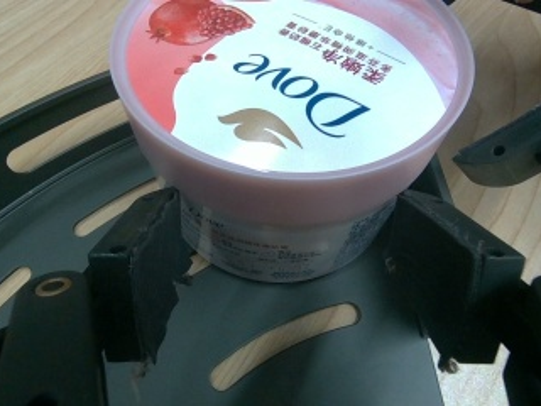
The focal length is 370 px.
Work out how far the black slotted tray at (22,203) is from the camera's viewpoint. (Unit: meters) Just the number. 0.145
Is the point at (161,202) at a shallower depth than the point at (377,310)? Yep
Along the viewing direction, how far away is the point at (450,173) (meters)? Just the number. 0.169
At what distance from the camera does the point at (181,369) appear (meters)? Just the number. 0.122
